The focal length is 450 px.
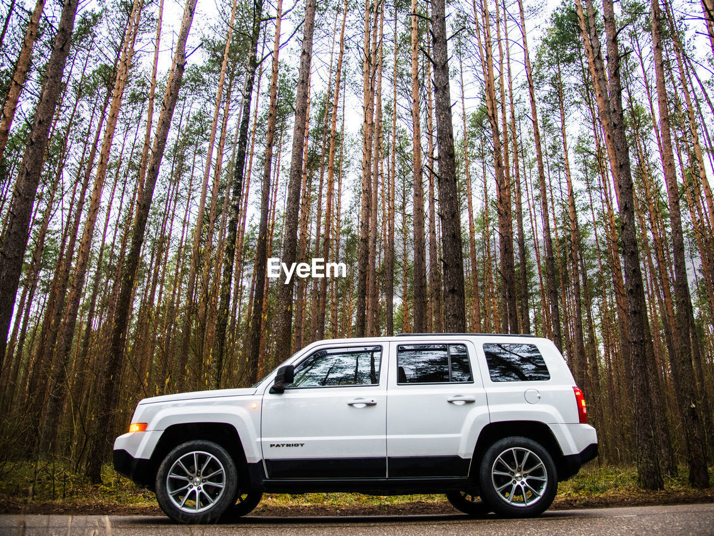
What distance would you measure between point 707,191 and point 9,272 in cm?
1836

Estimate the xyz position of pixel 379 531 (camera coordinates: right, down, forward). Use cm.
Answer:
(20, 232, 397)

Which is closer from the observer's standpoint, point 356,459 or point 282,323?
point 356,459

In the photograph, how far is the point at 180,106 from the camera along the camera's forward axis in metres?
22.5

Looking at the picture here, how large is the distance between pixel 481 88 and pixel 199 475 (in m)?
16.3

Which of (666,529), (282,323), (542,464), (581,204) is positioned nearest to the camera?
(666,529)

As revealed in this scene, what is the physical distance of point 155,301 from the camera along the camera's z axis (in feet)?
87.2

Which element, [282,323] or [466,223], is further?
[466,223]

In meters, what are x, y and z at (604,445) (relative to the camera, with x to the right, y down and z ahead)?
(10.00, 7.17, 17.94)

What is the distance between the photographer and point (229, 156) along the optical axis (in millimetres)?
22471

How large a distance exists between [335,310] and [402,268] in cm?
906

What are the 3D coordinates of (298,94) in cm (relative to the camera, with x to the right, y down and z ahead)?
(-141, -421, 1100)

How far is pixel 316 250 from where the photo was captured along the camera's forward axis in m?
25.9

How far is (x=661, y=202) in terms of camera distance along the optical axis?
19.5 metres

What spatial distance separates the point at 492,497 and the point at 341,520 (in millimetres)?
1641

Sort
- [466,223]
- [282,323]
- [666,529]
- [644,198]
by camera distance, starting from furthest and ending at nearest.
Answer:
[466,223] > [644,198] > [282,323] > [666,529]

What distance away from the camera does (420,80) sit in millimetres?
19543

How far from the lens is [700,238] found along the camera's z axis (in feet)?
53.2

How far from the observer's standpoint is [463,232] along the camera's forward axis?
30895 mm

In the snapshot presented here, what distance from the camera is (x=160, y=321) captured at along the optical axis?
1061 inches

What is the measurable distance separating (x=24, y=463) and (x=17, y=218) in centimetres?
656

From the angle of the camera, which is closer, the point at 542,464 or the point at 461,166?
the point at 542,464

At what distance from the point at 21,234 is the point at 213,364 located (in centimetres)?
372
